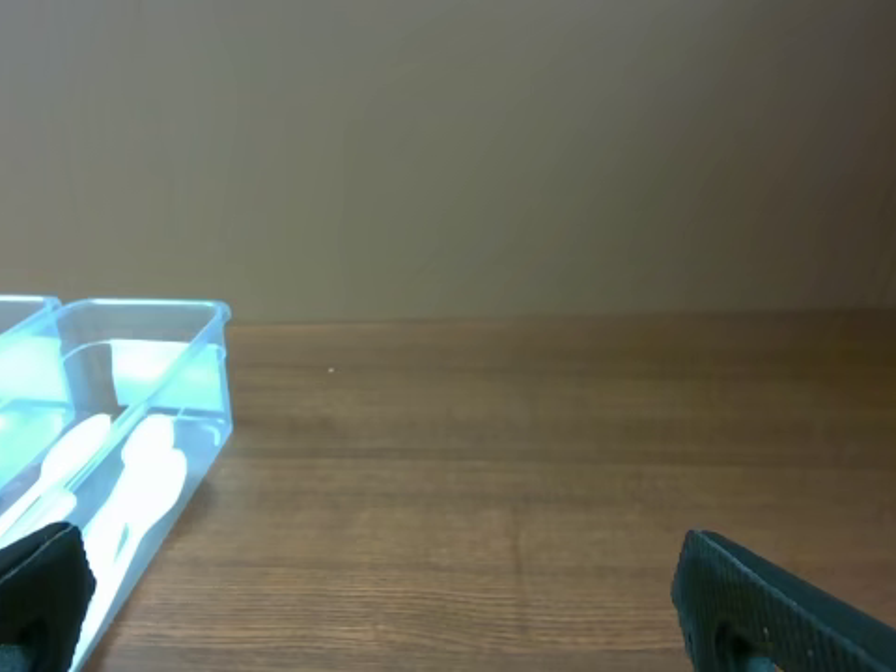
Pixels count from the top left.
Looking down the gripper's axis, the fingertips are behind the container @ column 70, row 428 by 31.6 cm.
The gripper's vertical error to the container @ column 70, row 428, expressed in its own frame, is 18.6 cm down.
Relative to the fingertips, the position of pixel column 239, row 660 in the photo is lower.
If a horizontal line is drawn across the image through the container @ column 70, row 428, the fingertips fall below it.
